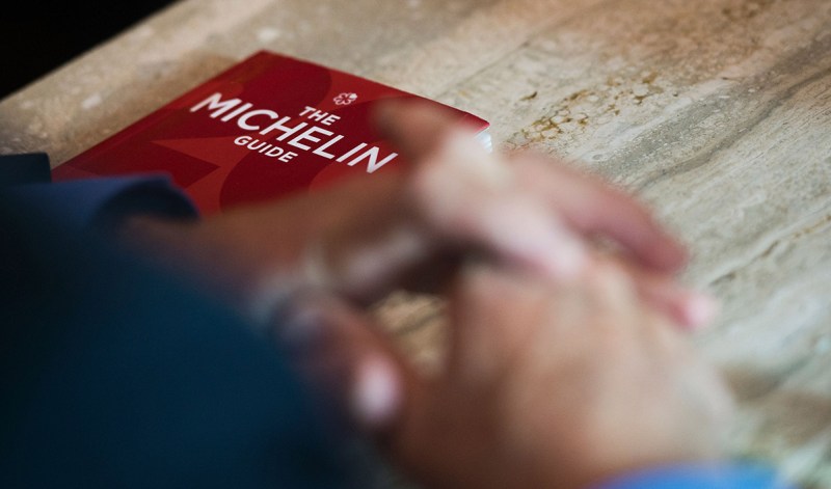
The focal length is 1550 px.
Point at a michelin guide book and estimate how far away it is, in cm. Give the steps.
Location: (258, 135)
Opposite edges: (52, 172), (482, 119)
Size in pixels = sqrt((482 - 52)^2 + (172 - 119)^2) = 433 px
Actual size: about 18.5 cm
Distance = focal length * actual size / size in pixels = 1550 * 18.5 / 433 = 66.2 cm
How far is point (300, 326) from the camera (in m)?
0.453
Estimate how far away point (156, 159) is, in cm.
65.7
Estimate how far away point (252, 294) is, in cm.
46.3
